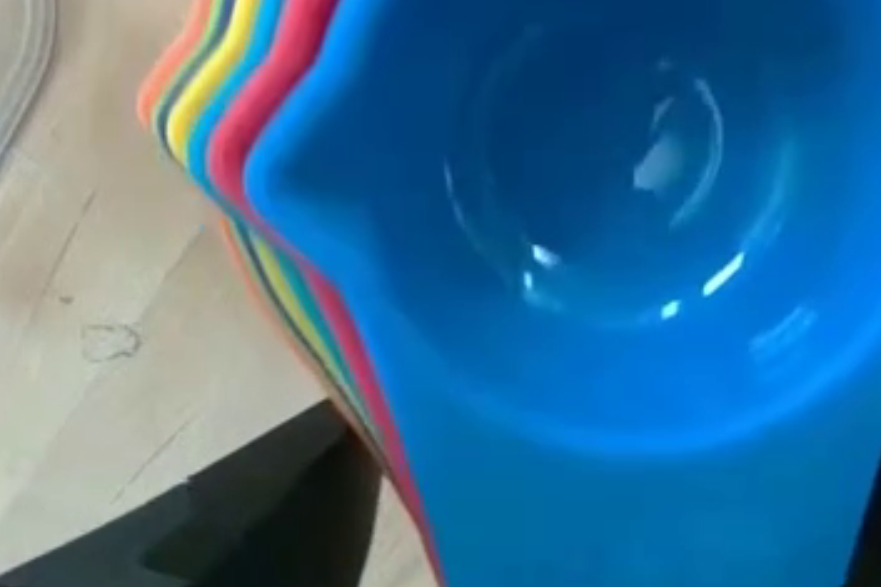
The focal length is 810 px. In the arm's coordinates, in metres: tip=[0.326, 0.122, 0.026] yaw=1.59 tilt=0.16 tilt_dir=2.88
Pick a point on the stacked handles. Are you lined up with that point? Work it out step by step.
Stacked handles: pixel (650, 573)
Going straight down, the gripper lands at: (604, 423)
Error right in the picture ≈ 0.000 m
Error up in the picture ≈ -0.004 m
Picture right, in the arm's axes = (cos(yaw), sin(yaw)) = (cos(1.59), sin(1.59)) = (-0.019, 1.000)
Picture up, in the arm's axes = (-sin(yaw), cos(yaw)) = (-1.000, -0.019)
Move = error right · picture right + error up · picture up = 0.000 · (-0.019, 1.000) + (-0.004) · (-1.000, -0.019) = (0.004, 0.000) m
Goal = tip + move = (0.326, 0.122) + (0.004, 0.000) = (0.330, 0.122) m
Distance to move = √(0.004² + 0.000²) = 0.004 m
Lined up (within 0.02 m)? 0.004 < 0.02, so yes
